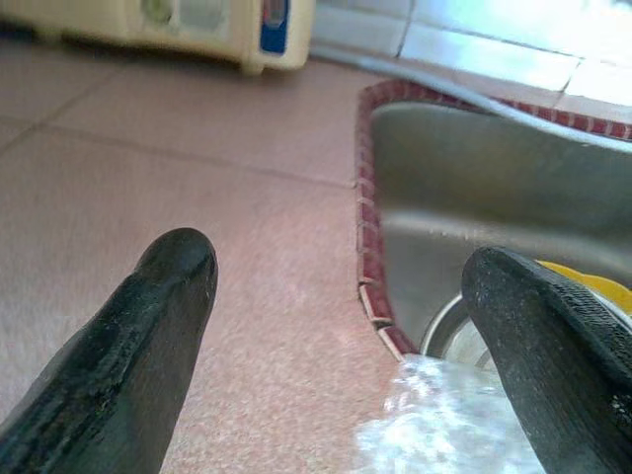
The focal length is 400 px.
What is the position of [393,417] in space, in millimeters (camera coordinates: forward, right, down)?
(97, 18, 44)

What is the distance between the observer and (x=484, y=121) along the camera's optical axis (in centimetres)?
38.0

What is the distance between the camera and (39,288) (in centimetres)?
14.4

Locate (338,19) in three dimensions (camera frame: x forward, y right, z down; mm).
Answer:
(408, 19, -226)

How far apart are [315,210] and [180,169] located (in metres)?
0.077

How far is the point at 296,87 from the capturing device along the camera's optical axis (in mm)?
320

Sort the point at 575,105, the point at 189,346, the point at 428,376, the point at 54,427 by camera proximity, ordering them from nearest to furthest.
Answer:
the point at 54,427 → the point at 189,346 → the point at 428,376 → the point at 575,105

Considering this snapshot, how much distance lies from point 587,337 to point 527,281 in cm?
1.8

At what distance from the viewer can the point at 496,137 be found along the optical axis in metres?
0.390

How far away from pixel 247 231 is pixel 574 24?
0.427 meters

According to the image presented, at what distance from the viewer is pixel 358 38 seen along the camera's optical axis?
0.419 meters

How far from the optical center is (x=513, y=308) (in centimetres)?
8.1

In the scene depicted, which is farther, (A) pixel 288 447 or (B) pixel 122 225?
(B) pixel 122 225

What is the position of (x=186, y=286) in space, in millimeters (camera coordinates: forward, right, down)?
(79, -27, 10)

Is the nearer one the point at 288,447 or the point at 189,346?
the point at 189,346

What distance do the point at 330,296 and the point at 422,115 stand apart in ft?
0.891

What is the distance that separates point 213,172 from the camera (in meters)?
0.216

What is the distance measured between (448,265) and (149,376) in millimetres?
394

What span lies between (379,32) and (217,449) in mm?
419

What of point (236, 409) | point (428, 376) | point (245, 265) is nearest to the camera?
point (428, 376)

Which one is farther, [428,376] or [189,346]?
[428,376]

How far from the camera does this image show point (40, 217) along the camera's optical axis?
0.555 ft

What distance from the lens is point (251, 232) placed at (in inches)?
7.30
